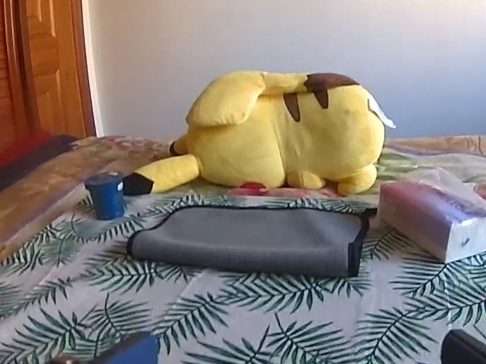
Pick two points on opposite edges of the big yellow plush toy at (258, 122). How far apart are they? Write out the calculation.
Real span ≈ 21.1 cm
Endpoints: (258, 71), (258, 183)
Span in pixels = 183 - 71 = 112 px
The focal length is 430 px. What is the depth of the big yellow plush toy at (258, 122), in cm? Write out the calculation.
Depth = focal length × real span / span in pixels = 430 × 21.1 / 112 = 81.0 cm
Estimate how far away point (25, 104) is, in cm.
90.6
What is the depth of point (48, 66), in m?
1.531
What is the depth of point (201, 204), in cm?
68.5
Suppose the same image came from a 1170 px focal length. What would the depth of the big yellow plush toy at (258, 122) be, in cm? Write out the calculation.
Depth = focal length × real span / span in pixels = 1170 × 21.1 / 112 = 220.4 cm
